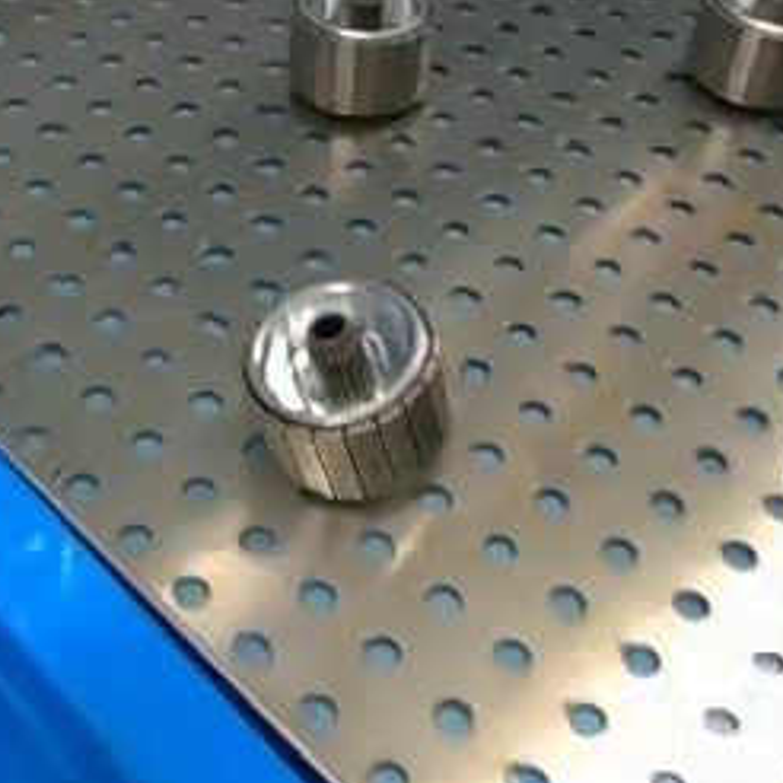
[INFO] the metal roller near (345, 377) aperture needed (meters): 0.032
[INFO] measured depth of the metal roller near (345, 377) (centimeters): 21.9
